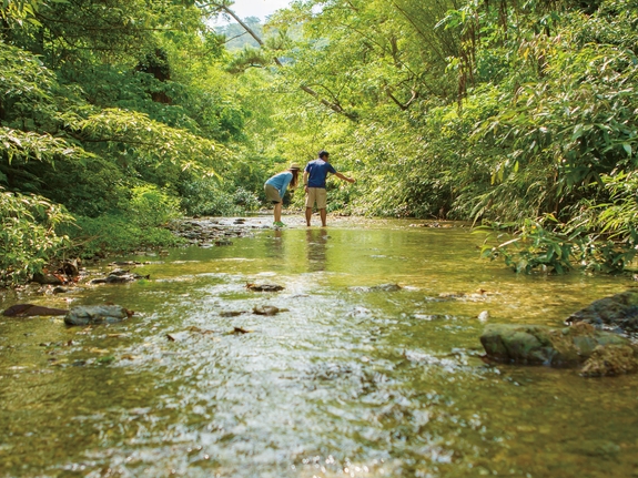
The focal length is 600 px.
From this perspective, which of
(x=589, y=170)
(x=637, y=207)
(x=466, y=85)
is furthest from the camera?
(x=466, y=85)

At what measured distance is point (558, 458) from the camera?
1.67 m

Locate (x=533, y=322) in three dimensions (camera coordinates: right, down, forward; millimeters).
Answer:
(1203, 467, 3386)

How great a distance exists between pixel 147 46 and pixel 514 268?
6.70m

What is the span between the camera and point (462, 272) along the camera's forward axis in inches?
221

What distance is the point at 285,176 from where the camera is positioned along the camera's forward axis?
13.9 meters

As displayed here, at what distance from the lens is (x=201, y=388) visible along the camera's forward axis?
228cm

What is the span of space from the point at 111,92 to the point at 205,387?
8.36 meters

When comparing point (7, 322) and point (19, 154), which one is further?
point (19, 154)

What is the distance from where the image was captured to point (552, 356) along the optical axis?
2592 millimetres

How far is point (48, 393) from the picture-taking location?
7.29 feet

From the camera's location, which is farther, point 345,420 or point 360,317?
point 360,317

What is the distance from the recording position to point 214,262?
665 centimetres

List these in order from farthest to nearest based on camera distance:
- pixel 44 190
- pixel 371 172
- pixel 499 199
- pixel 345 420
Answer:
pixel 371 172, pixel 499 199, pixel 44 190, pixel 345 420

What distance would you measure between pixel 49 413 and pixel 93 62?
8842 millimetres

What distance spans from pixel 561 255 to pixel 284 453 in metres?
4.25

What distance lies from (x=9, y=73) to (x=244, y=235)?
6324 millimetres

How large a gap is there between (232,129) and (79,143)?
42.0ft

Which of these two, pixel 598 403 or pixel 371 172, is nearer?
pixel 598 403

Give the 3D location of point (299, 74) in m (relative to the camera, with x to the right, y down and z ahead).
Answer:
(-0.77, -6.33, 22.87)

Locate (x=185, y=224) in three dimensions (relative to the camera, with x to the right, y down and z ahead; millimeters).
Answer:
(-3108, -339, 13888)

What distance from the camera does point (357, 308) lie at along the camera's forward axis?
3.78 m

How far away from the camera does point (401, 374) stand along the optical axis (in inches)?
96.2
